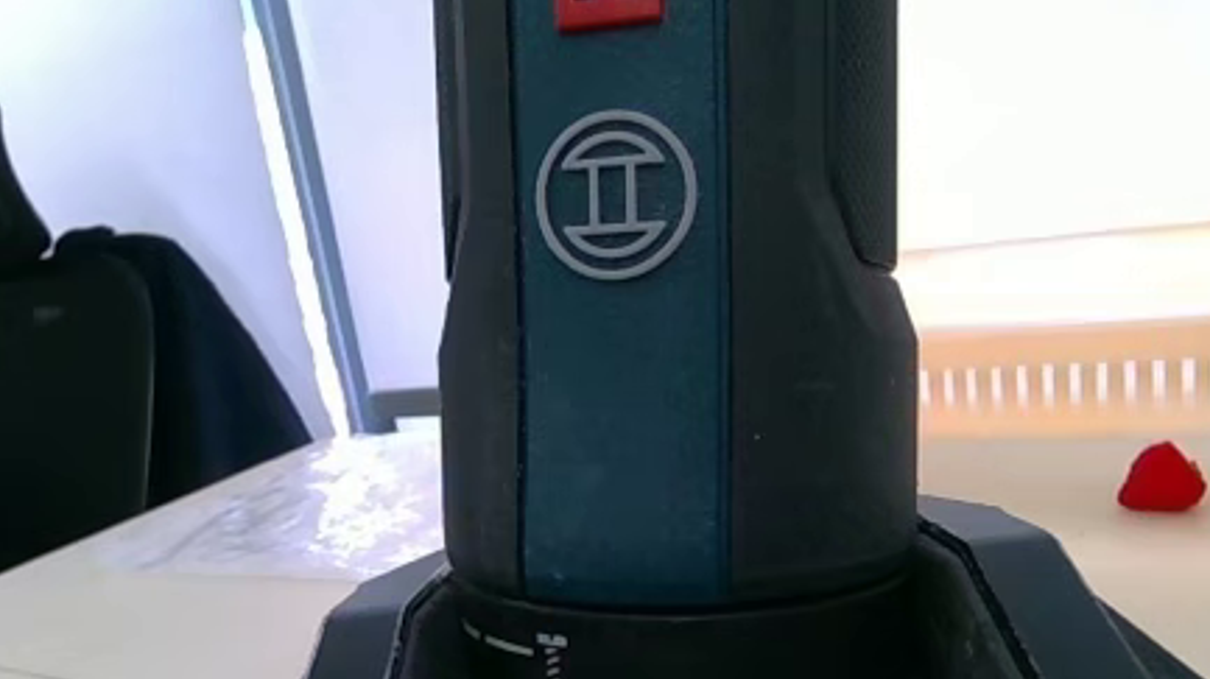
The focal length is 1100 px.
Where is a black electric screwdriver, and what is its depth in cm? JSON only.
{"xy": [677, 359], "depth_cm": 7.6}
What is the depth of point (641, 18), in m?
0.073
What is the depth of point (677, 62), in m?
0.074
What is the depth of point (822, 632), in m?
0.079
